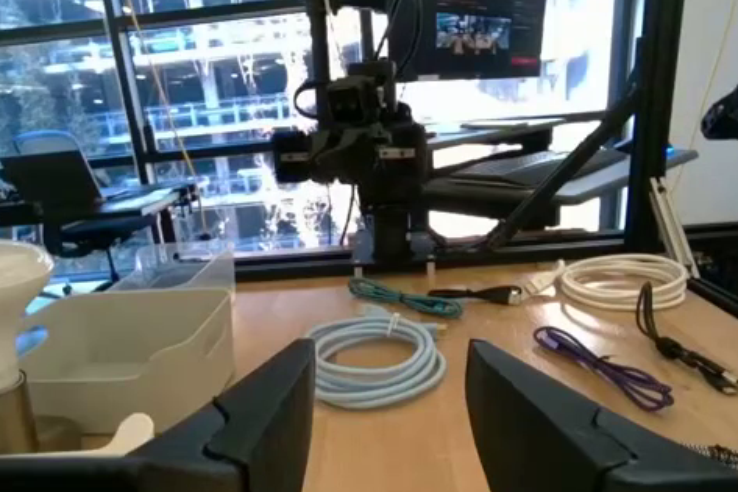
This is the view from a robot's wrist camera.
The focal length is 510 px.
Input: how far do I still have to push forward to be even with the light-blue coil located at (375, 355)
Measure in mm.
Output: about 367 millimetres
